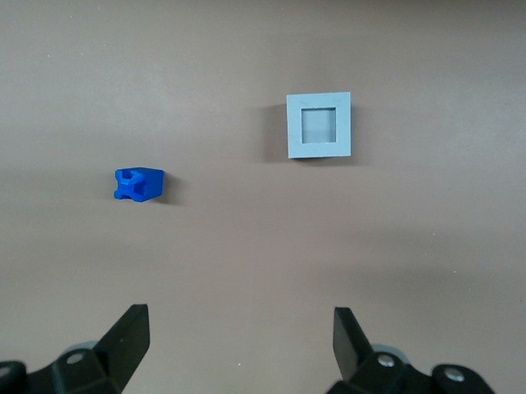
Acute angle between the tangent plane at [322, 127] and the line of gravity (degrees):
87
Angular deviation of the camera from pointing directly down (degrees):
8
